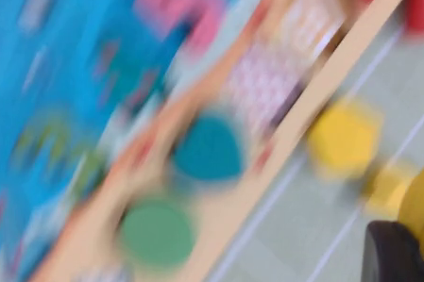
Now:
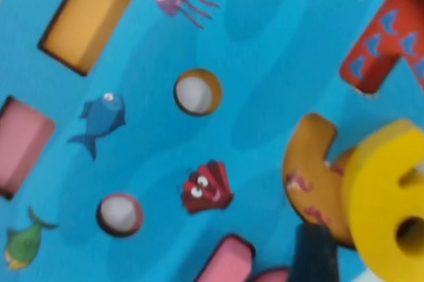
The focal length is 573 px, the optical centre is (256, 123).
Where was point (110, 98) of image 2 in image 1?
out of view
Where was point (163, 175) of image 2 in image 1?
out of view
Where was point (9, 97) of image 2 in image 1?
out of view
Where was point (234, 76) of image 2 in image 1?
out of view
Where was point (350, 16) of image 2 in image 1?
out of view
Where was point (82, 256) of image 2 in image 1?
out of view
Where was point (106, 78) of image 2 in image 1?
out of view
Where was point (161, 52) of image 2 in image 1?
out of view
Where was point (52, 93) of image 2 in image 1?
out of view
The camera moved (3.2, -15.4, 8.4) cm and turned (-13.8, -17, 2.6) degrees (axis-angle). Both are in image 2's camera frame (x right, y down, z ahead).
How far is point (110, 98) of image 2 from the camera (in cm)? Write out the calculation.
Match in image 1: out of view, so can't triangulate
Depth ≈ 14.8 cm
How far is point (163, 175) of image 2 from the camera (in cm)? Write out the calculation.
Match in image 1: out of view, so can't triangulate
Depth ≈ 15.1 cm
